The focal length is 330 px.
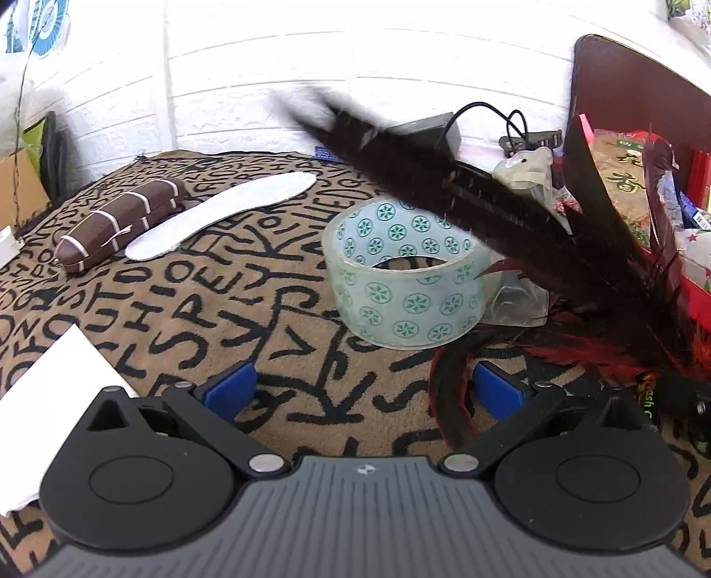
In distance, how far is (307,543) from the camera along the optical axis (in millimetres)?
42

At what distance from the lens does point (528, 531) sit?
4.0 cm

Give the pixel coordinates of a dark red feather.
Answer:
(449, 400)

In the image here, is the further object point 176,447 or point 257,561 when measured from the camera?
point 176,447

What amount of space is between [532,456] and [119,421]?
0.108m

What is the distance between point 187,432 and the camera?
0.071m

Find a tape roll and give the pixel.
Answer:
(407, 289)

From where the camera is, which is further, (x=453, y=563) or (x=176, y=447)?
(x=176, y=447)

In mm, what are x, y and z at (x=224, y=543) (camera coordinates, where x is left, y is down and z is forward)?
(23, 40, 39)

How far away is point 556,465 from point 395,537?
0.036 m

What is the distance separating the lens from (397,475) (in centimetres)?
5.9

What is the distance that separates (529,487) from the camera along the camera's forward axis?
0.163ft

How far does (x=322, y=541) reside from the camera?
0.042 m

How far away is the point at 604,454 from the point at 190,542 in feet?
0.270

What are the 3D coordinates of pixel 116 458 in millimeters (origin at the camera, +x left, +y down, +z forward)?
(56, 36, 51)

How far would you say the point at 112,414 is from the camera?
71 millimetres

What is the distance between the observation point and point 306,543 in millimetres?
42

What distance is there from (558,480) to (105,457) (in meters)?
0.096
